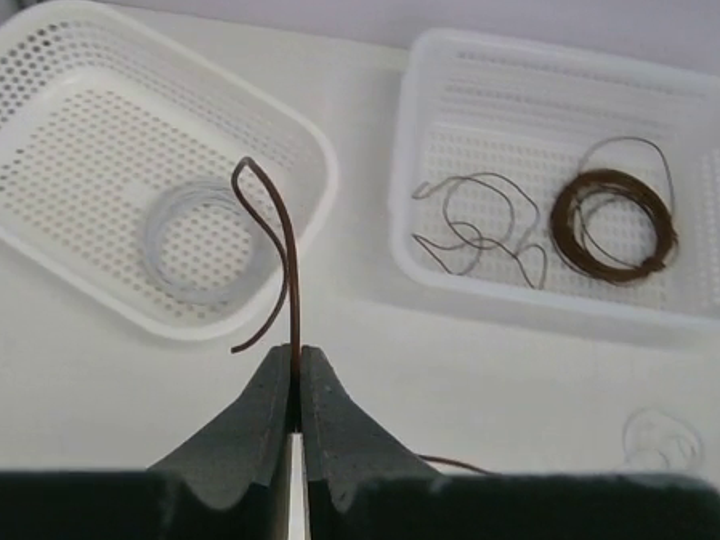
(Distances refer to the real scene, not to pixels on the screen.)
The direct distance between pixel <517, 250> and pixel <268, 111> works out to 28.3 cm.
In the comparison between pixel <31, 324> and pixel <669, 127>, the closer to the camera is pixel <31, 324>.
Comparing pixel <310, 367> and pixel <473, 471>, the more distant object is pixel <473, 471>.
Relative to the camera, pixel <172, 124> sits at a depth of 65.0 cm.
A string stretched from pixel <31, 324> to pixel <310, 367> would measure 52.7 cm.
The estimated distance from pixel <669, 127> to pixel <473, 471> is 41.8 cm.
In this image, the depth of pixel <268, 111> is roughly 58.7 cm.
